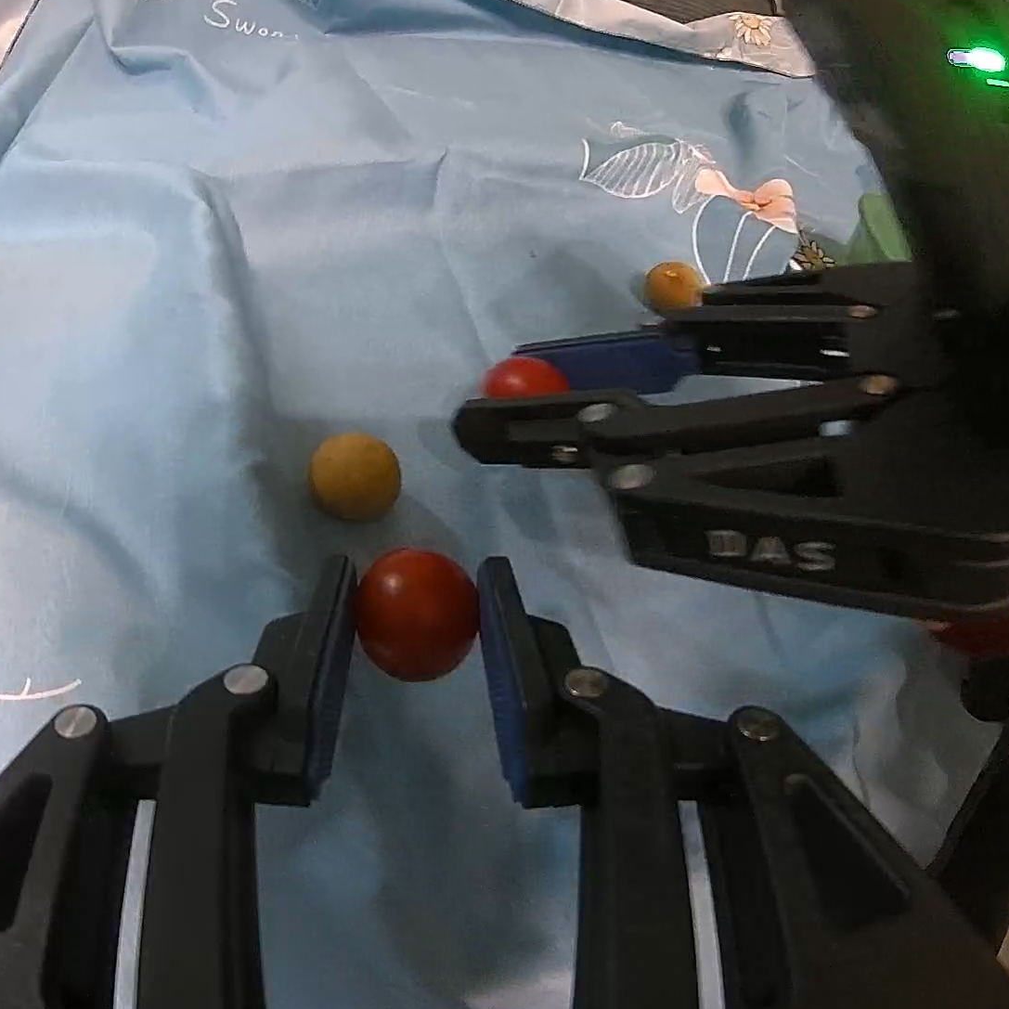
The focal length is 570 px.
Considering only the image's vertical axis, the way the blue cloth at <253, 198> lies from the small yellow-brown ball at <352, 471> is up.
The direction the blue cloth at <253, 198> must move sideways to be horizontally centred in the image is right.
